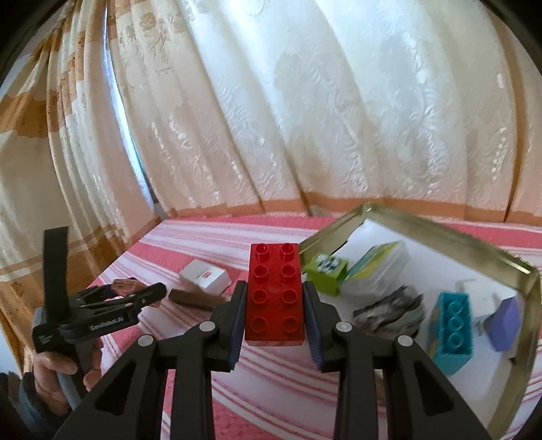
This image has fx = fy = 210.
Estimate where the dark brown bar is relative to the camera in 3D, returning x, y, z in inches with axes x right, y down, z forward. -4.1, 3.4, 9.9
Estimate the camera-relative 3D coordinates of the booklet. Units: inches. Axes: x right, y down, z forward. 3.9, 1.3, 7.1
